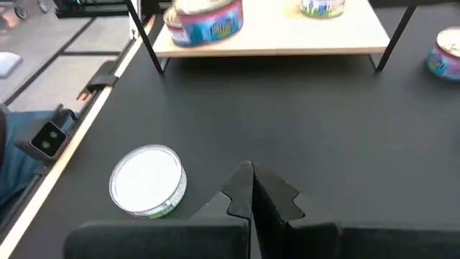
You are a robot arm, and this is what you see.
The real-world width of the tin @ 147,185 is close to 3.6 inches.
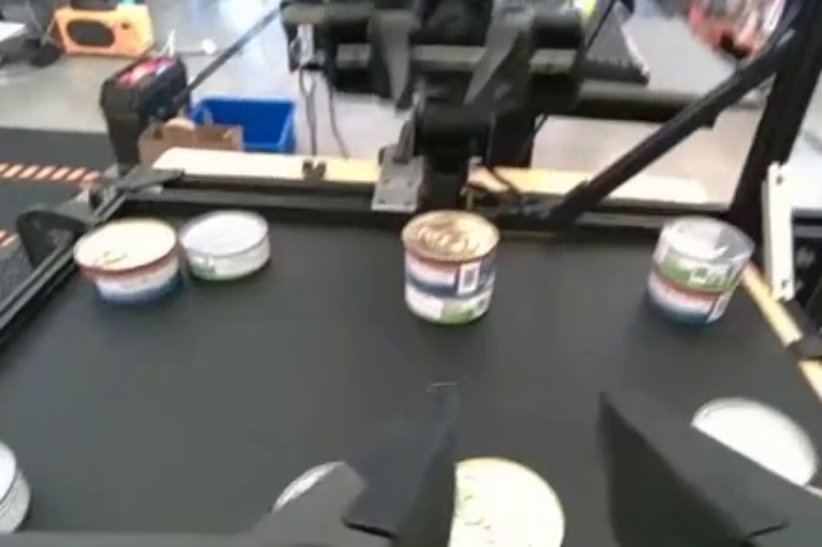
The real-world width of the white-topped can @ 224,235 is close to 3.3 inches.
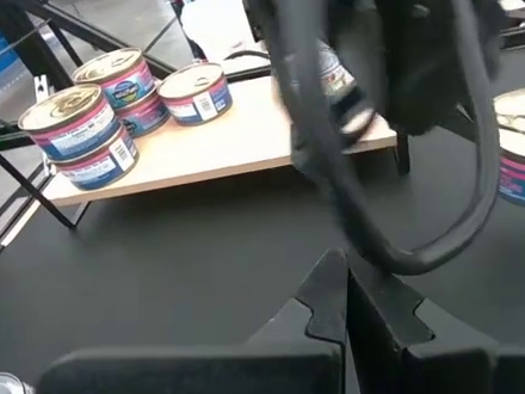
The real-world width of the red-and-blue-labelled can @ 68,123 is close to 3.0 inches.
